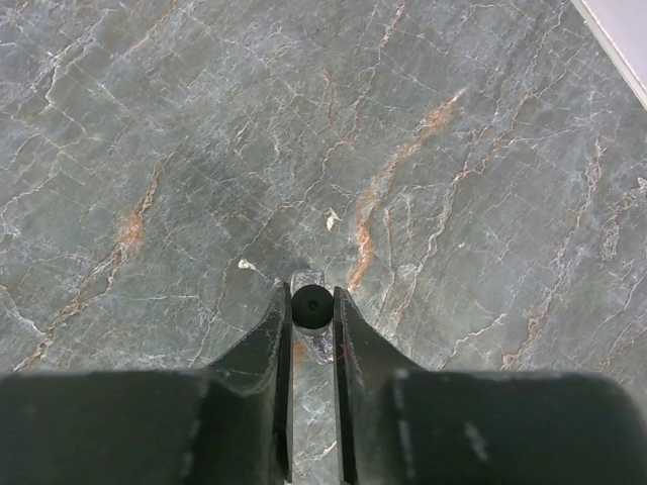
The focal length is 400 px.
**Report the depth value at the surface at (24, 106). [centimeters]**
18.7

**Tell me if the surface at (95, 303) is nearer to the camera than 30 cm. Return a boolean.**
True

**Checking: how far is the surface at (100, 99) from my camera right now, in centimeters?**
19.1

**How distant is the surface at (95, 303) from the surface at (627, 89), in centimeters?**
30.5

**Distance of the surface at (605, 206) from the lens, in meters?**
0.215

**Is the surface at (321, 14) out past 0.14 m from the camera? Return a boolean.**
True

